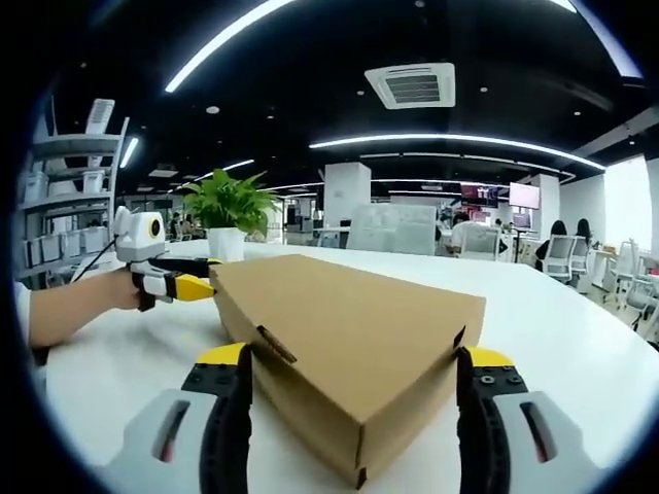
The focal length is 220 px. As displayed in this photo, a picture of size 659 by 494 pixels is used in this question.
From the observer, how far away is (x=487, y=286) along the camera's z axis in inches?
18.98

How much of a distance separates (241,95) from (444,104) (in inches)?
108.45

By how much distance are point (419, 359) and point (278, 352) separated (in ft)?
0.224

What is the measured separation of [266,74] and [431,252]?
8.932 ft

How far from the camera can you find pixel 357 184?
522.6 centimetres

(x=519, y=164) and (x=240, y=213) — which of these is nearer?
(x=240, y=213)

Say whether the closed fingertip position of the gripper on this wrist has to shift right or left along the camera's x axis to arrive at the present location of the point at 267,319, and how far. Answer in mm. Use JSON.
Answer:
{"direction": "left", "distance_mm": 62}

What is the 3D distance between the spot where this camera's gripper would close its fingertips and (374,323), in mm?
17

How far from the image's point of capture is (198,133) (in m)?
2.918

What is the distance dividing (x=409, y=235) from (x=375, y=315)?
3.177 feet

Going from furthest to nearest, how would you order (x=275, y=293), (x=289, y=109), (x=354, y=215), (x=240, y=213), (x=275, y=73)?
1. (x=289, y=109)
2. (x=275, y=73)
3. (x=354, y=215)
4. (x=240, y=213)
5. (x=275, y=293)

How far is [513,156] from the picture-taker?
3.702 m

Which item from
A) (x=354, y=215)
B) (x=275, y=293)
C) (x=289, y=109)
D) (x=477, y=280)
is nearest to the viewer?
(x=275, y=293)

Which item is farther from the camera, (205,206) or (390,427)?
(205,206)

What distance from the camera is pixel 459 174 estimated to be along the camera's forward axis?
206.28 inches

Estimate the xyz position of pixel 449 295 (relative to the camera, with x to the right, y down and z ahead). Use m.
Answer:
(0.080, 0.035, 0.154)

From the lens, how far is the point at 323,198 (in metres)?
5.312

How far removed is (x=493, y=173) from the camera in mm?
4853

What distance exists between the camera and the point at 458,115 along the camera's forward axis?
2.604 metres

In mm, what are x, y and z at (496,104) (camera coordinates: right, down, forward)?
(2146, -2096, 1996)

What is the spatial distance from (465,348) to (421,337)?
0.027m

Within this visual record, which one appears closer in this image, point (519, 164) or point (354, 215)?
point (354, 215)

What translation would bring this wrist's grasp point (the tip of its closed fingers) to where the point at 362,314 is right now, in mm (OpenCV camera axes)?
(-1, -16, 2)

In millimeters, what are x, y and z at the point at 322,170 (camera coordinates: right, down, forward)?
(-623, -2093, 5358)

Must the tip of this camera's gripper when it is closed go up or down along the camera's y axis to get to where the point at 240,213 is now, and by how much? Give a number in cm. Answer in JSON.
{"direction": "up", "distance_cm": 18.0}

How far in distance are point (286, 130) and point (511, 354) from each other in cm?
423.3

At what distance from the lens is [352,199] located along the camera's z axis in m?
5.273
